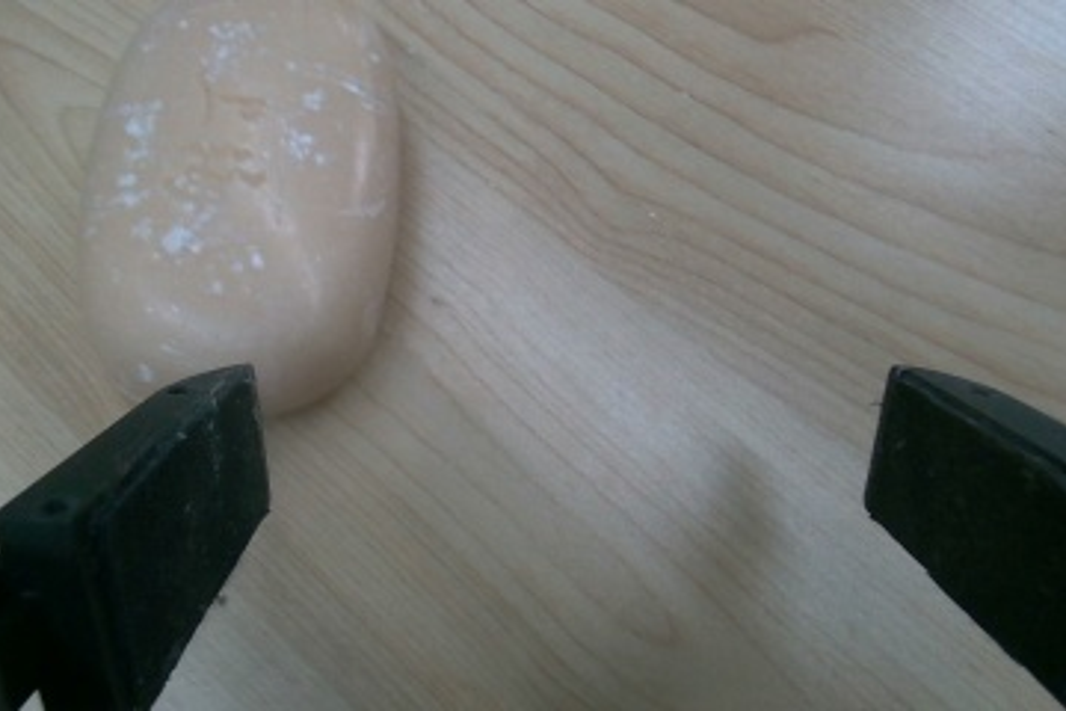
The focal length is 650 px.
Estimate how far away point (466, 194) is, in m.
0.139
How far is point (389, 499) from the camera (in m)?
0.120
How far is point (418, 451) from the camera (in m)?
0.122
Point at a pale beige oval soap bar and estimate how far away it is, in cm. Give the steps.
Position in the image: (241, 188)
Edge pixels: (88, 193), (395, 211)
Size in the image = sqrt((395 - 88)^2 + (211 - 193)^2) = 308 px
Physical size: about 5.3 cm
Distance from the camera = focal length * physical size / size in the image = 650 * 5.3 / 308 = 11.2 cm
